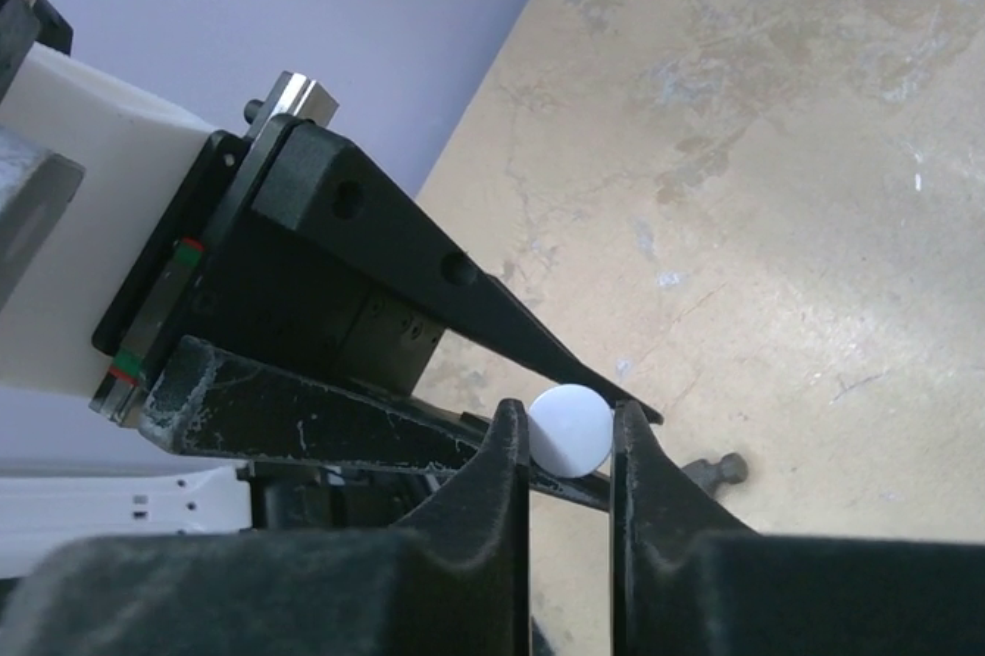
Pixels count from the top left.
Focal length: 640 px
Side to side, the width of the small white cap at column 571, row 414 is about 0.017 m.
From the viewpoint of this photo, the small white cap at column 571, row 414 is 0.137 m away.
